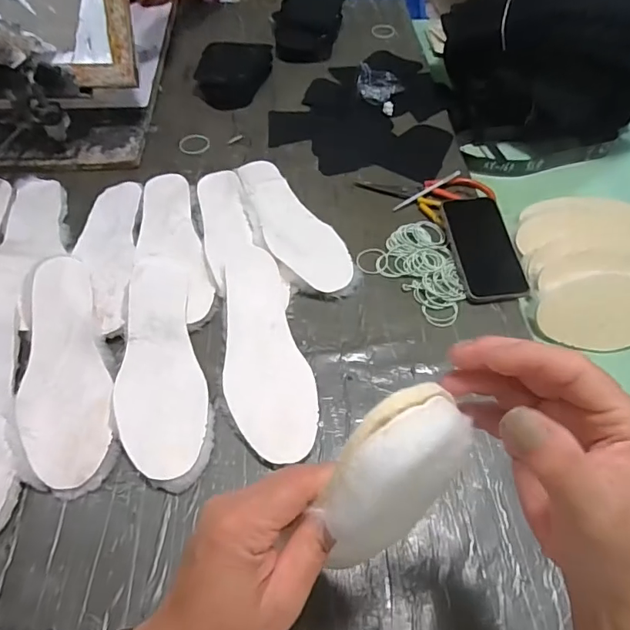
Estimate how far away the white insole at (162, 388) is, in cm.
51.4
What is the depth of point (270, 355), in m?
0.52
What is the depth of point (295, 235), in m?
0.64
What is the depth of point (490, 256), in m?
0.61
